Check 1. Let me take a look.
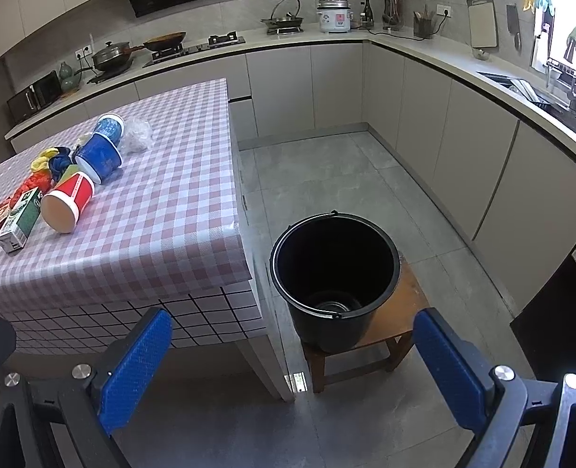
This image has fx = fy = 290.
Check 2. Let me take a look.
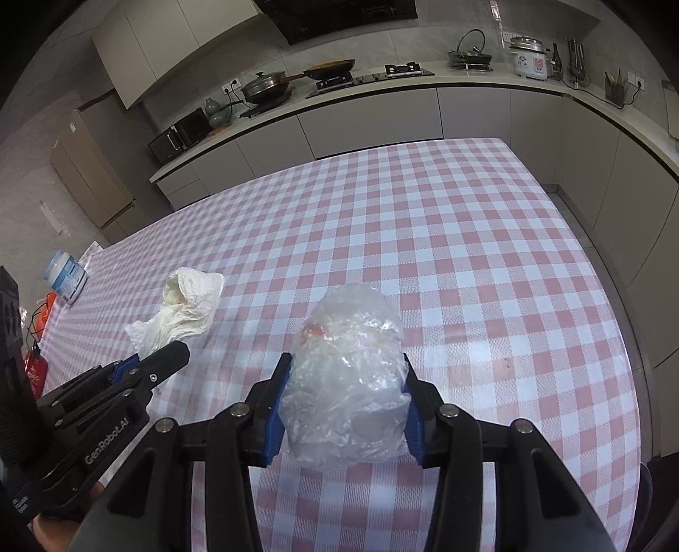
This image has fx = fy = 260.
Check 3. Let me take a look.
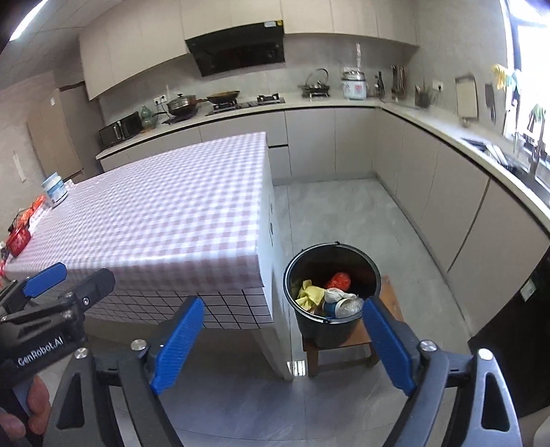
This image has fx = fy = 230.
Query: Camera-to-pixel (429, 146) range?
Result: 1.125 meters
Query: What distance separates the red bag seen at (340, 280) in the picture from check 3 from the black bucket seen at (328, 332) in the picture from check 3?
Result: 0.168 meters
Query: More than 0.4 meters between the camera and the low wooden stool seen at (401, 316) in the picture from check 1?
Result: yes
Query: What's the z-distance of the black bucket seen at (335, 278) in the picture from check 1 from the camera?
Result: 0.708 meters
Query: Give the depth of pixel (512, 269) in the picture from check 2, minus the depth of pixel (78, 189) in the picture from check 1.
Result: -0.175 meters
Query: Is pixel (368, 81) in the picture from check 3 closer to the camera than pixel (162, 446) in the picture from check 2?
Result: no
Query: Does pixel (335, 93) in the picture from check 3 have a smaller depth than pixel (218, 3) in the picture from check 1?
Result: no
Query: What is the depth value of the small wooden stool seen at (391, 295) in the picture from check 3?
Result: 0.703 meters
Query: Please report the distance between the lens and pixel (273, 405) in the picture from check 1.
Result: 0.933 meters
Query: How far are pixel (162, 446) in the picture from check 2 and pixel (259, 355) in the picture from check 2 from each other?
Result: 0.137 meters
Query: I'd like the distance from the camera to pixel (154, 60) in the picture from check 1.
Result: 1.647 meters
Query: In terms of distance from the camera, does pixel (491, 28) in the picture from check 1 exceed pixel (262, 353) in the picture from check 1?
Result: yes
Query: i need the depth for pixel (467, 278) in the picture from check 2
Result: 0.176 meters
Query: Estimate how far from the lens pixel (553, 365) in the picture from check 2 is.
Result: 0.119 meters
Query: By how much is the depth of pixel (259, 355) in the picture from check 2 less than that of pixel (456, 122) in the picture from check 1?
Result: 0.935 meters
